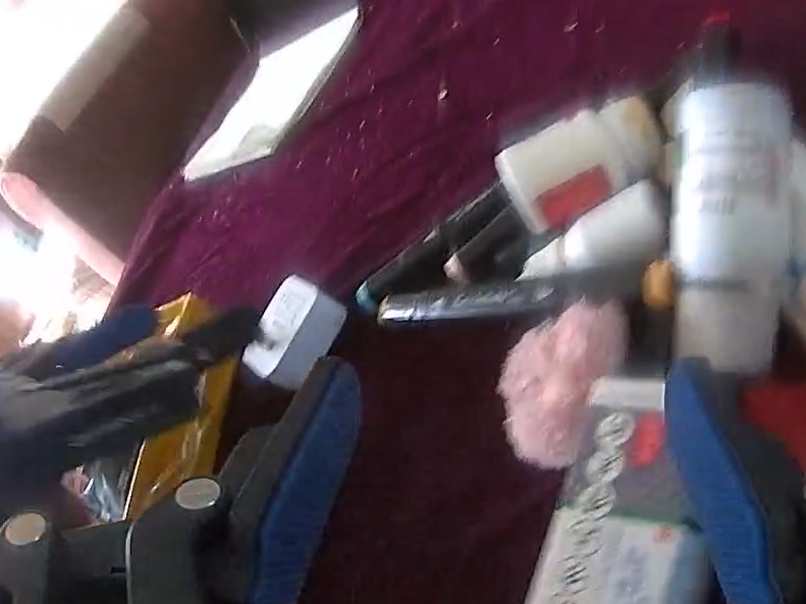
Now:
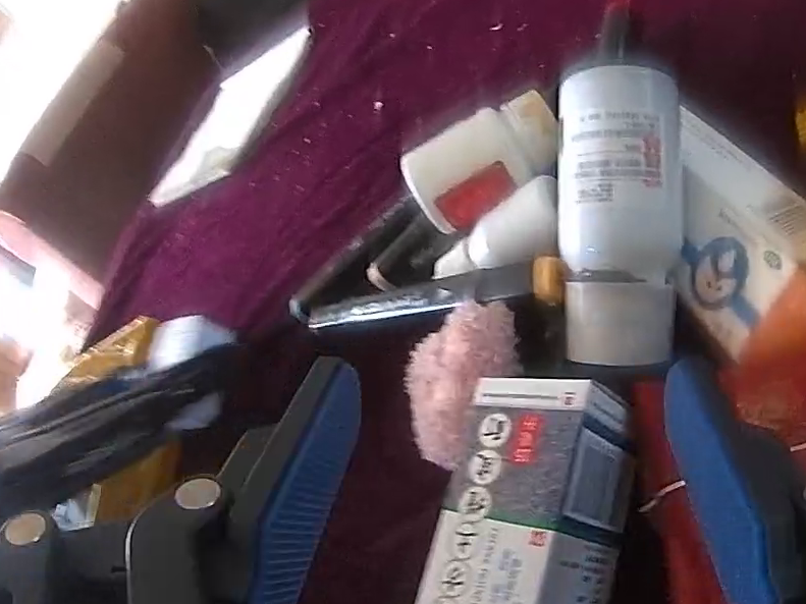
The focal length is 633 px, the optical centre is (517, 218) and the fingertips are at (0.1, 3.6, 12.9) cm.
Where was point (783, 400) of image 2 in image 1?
out of view
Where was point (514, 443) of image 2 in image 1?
[637, 442]
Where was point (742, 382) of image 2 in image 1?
out of view
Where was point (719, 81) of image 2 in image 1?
out of view
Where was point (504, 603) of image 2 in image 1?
[630, 598]
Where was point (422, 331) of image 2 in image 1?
[517, 328]
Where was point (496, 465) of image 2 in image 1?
[619, 464]
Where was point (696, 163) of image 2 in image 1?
[800, 182]
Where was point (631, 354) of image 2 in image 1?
[742, 361]
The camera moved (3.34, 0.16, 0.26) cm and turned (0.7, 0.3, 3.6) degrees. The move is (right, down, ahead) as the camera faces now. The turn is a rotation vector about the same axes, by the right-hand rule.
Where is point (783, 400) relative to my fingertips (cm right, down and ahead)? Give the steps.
Same point in image 1: out of view, so can't triangulate
Estimated depth ≈ 12.3 cm
Right of the camera ≈ 5.7 cm
Down from the camera ≈ 3.9 cm
From the fingertips = (right, down, depth) - fingertips = (5.7, 3.9, 12.3) - (0.1, 3.6, 12.9) = (5.6, 0.3, -0.6) cm
Is that point where the fingertips would close? no
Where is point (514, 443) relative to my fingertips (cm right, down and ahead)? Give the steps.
Same point in image 1: (637, 442)
Lens distortion: small
With the camera's turn undone = (637, 442) rotated by (-0.7, -0.3, -3.6) degrees = (648, 443)
Shift in x = 648 - 514 = 134 px
Pixels from centre = 648 - 517 = 131 px
Depth = (focal length × move right - pixels from centre × move ahead) / shift = (633 × 3.34 - 131 × 0.26) / 134 = (2114.22 - 34.06) / 134 = 2080.16 / 134 = 15.5 cm
Right of the camera ≈ -0.1 cm
Down from the camera ≈ 5.8 cm
From the fingertips = (right, down, depth) - fingertips = (-0.1, 5.8, 15.5) - (0.1, 3.6, 12.9) = (-0.2, 2.2, 2.6) cm
Is that point where the fingertips would close? no
